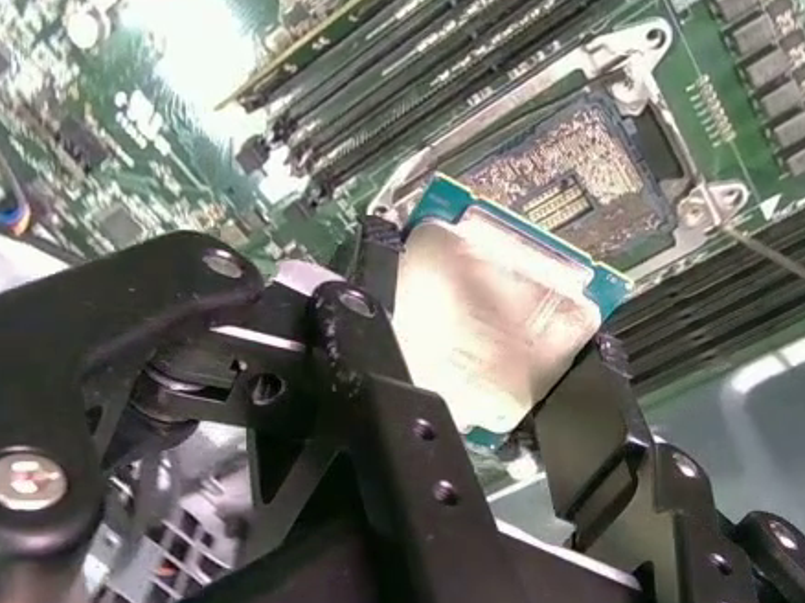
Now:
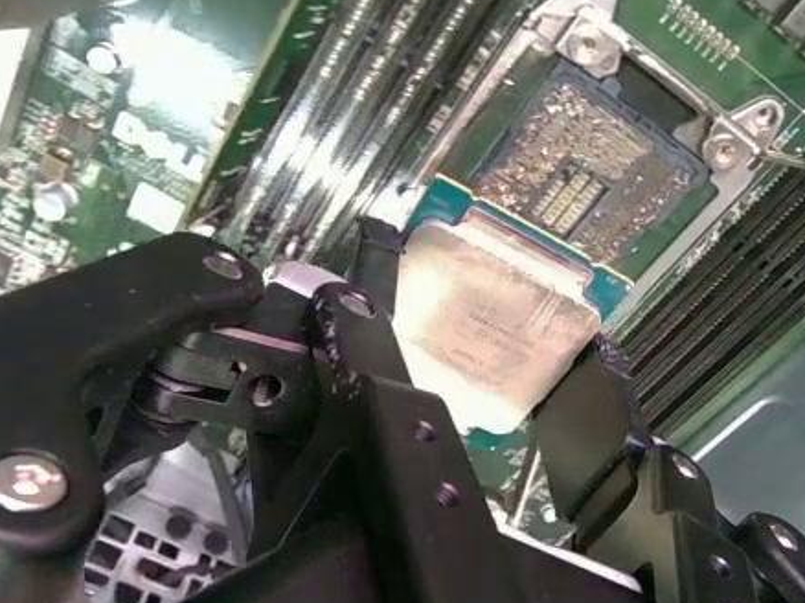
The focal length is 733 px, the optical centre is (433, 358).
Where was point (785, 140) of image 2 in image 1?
[739, 222]
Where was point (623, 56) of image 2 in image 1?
[648, 105]
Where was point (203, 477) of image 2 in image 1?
hidden
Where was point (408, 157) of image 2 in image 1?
[442, 118]
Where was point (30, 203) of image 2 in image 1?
[58, 16]
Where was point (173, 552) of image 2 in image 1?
hidden
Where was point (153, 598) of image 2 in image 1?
hidden
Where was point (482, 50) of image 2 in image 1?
[540, 53]
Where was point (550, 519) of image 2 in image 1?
hidden
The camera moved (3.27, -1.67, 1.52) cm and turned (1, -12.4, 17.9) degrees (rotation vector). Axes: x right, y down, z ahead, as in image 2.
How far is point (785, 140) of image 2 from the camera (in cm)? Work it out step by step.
Same point in image 1: (739, 222)
Lens distortion: small
With the camera's turn undone = (739, 222) rotated by (-1, 12.4, -17.9) degrees = (878, 96)
Shift in x = 878 − 785 = 93 px
Pixels from centre = 878 − 433 = 445 px
Depth = (focal length × move right − pixels from centre × move ahead) / shift = (733 × 3.27 − 445 × 1.52) / 93 = (2396.91 − 676.4) / 93 = 1720.51 / 93 = 18.5 cm
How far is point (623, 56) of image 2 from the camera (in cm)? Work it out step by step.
Same point in image 1: (648, 105)
Lens distortion: small
With the camera's turn undone = (648, 105) rotated by (-1, 12.4, -17.9) degrees = (733, 16)
Shift in x = 733 − 623 = 110 px
Pixels from centre = 733 − 433 = 300 px
Depth = (focal length × move right − pixels from centre × move ahead) / shift = (733 × 3.27 − 300 × 1.52) / 110 = (2396.91 − 456) / 110 = 1940.91 / 110 = 17.6 cm
